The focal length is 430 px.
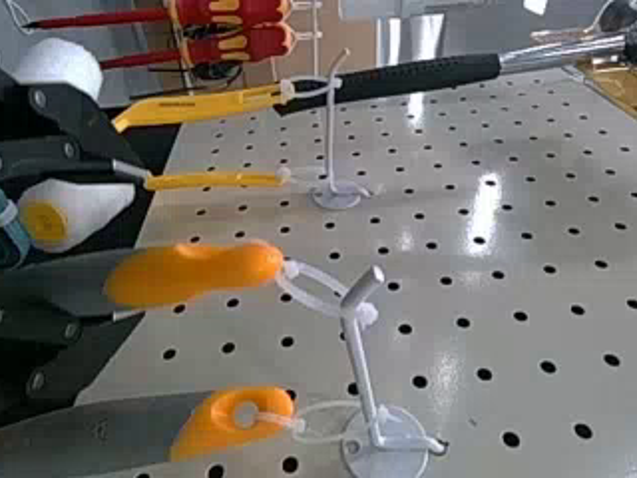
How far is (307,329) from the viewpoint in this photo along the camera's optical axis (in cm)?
21.6

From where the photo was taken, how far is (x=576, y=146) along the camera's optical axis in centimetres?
32.9

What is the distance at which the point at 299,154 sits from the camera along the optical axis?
34.9cm

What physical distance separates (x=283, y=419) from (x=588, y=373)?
0.135m

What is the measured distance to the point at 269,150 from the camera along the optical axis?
0.358 meters

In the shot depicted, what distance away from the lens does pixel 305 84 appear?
0.850 feet

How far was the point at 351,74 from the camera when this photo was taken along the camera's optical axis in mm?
257

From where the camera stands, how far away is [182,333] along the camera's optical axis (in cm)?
21.9

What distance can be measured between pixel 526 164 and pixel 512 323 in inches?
6.05

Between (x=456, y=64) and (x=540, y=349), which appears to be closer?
(x=540, y=349)

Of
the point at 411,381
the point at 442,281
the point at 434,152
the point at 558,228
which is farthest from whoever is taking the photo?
the point at 434,152

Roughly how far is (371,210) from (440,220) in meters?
0.045

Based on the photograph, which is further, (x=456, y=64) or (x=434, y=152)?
(x=434, y=152)

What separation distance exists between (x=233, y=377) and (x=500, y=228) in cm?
17.7

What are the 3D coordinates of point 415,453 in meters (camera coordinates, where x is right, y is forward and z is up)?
(0.037, 0.166, -0.082)

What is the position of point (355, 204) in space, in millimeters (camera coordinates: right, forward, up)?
(25, 291, 23)

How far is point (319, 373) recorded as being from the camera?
0.198 metres

